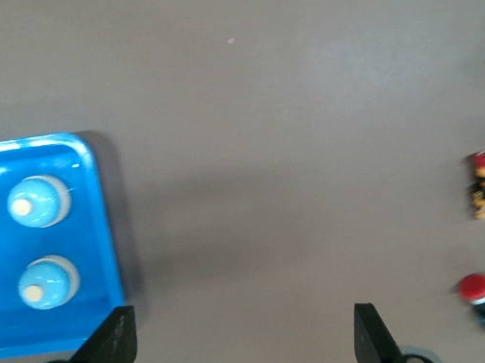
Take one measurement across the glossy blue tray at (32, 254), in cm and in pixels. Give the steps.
Physical size ≈ 26.3 cm
Edges: (18, 139), (44, 352)
Size in pixels = √((44 - 18)² + (352 - 139)²) = 215 px
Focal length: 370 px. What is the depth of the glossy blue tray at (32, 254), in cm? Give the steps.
Distance from the camera = focal length · physical size / size in pixels = 370 · 26.3 / 215 = 45.3 cm
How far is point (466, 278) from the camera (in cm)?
45.7
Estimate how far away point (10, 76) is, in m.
0.442
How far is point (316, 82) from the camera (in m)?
0.432
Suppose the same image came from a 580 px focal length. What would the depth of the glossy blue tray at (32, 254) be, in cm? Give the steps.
Distance from the camera = focal length · physical size / size in pixels = 580 · 26.3 / 215 = 70.9 cm
